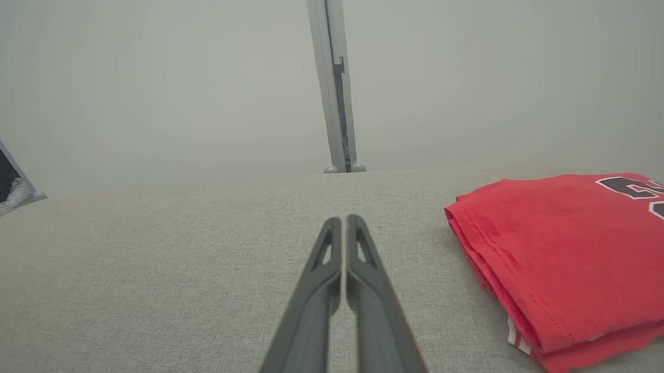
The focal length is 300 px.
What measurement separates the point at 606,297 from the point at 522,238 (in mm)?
71

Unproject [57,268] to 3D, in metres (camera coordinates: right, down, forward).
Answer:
(-0.334, 0.100, 0.349)

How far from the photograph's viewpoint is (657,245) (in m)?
0.192

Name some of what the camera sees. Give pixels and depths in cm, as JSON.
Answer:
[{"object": "garment", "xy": [585, 259], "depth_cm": 20.2}]

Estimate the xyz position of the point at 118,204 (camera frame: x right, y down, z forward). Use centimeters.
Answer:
(-35.9, 3.1, 49.2)

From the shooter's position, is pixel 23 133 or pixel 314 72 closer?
pixel 314 72

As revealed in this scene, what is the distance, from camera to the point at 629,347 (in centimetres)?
16.6

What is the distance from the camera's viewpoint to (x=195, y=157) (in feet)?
2.754

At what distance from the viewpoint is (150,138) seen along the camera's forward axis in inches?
32.47

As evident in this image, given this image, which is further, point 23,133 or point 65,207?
point 23,133

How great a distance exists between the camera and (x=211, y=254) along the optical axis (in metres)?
0.329

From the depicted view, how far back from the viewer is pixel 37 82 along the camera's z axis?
772 millimetres

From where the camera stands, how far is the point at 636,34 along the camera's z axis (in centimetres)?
56.9

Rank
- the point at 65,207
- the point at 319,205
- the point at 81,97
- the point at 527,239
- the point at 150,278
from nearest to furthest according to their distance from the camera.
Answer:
the point at 527,239 < the point at 150,278 < the point at 319,205 < the point at 65,207 < the point at 81,97

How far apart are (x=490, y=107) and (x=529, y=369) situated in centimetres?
63.2

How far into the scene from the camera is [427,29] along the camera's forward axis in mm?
627

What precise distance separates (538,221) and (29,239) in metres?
0.657

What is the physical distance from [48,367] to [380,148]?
70.5cm
